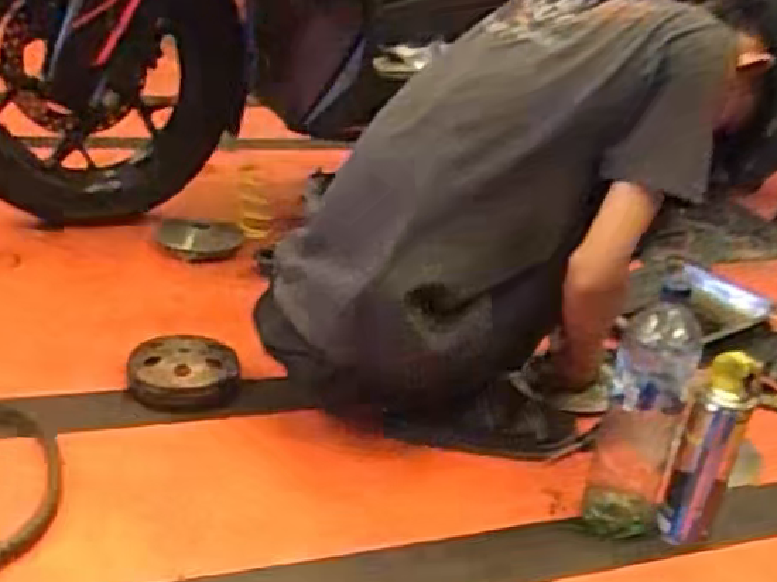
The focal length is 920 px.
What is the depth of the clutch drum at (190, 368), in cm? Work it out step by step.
Endpoints: (125, 373), (241, 373)
Real span ≈ 16.1 cm
Apparent span = 241 − 125 = 116 px
Depth = focal length × real span ÷ apparent span = 920 × 16.1 ÷ 116 = 127.7 cm
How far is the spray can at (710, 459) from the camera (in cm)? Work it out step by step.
Endpoints: (741, 351), (674, 545)
Real span ≈ 23.7 cm
Apparent span = √((741 − 674)² + (545 − 351)²) = 205 px
Depth = focal length × real span ÷ apparent span = 920 × 23.7 ÷ 205 = 106.4 cm
